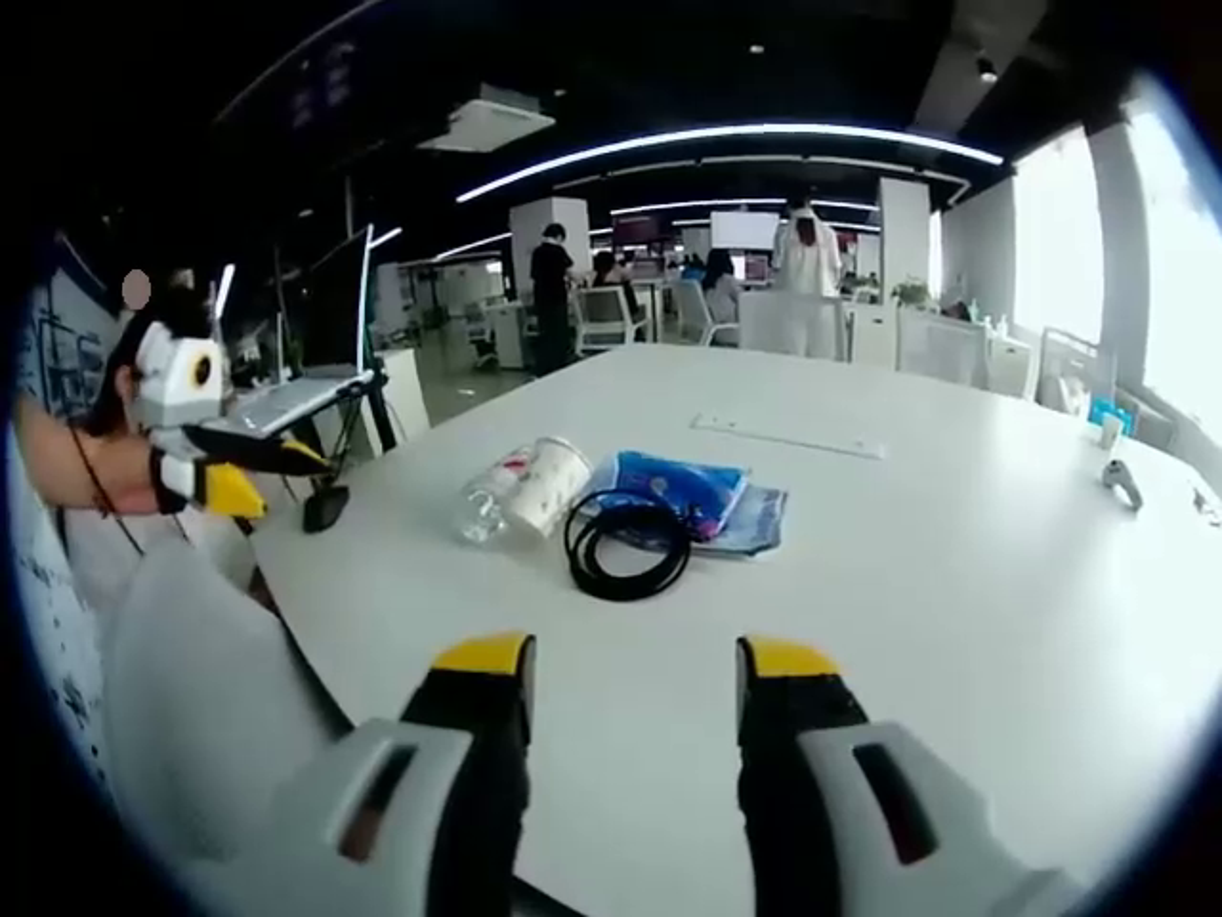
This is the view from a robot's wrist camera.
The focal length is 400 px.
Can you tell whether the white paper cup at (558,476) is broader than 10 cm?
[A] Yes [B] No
[B] No
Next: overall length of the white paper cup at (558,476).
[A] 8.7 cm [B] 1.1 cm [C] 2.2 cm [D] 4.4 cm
[A] 8.7 cm
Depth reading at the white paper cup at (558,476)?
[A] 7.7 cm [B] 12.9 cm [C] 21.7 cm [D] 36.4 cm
[D] 36.4 cm
